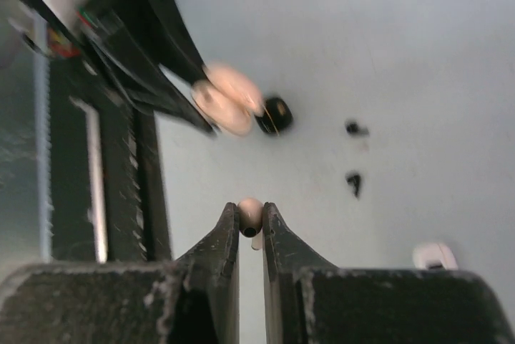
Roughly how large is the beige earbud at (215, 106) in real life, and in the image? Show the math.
Actual size ≈ 6.1 cm
Edges: (191, 88), (249, 131)
Size in the image = √((249 - 191)² + (131 - 88)²) = 72 px
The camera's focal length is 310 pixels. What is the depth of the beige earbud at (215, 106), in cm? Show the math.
Depth = focal length × actual size / size in the image = 310 × 6.1 / 72 = 26.3 cm
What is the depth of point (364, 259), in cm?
37.4
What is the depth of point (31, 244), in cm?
39.0
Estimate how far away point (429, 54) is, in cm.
43.3
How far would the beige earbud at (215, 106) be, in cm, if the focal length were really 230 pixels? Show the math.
Depth = focal length × actual size / size in the image = 230 × 6.1 / 72 = 19.5 cm
